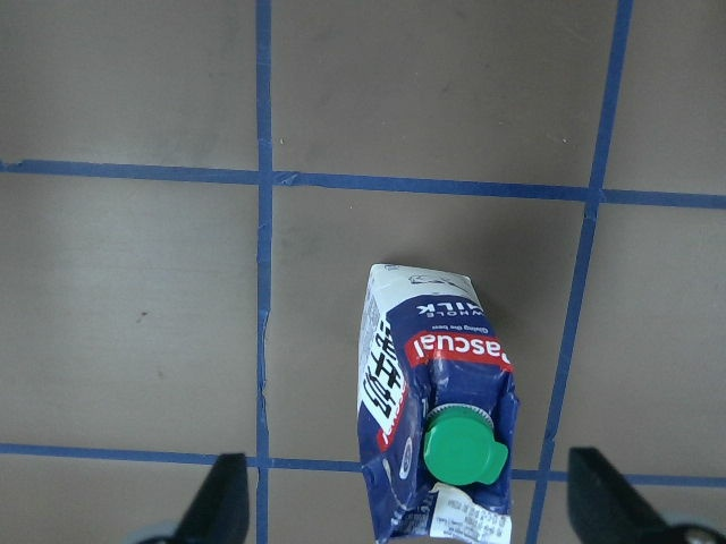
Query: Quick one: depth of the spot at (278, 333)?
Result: 16.1 inches
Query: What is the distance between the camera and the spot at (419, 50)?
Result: 13.8 inches
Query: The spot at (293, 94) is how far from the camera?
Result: 14.1 inches
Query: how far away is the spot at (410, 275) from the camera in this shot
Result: 13.4 inches
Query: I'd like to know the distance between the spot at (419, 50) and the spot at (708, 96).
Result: 7.8 inches
